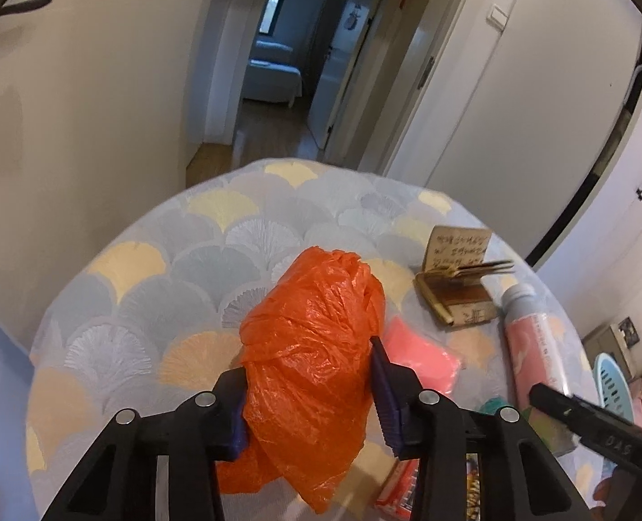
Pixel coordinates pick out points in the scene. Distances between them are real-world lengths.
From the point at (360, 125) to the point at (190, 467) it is 204 cm.
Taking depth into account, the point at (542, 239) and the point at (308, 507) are 74 cm apart.
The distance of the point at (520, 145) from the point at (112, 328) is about 92 cm.
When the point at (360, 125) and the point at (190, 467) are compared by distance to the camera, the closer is the point at (190, 467).
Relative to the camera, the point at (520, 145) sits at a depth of 60 cm.
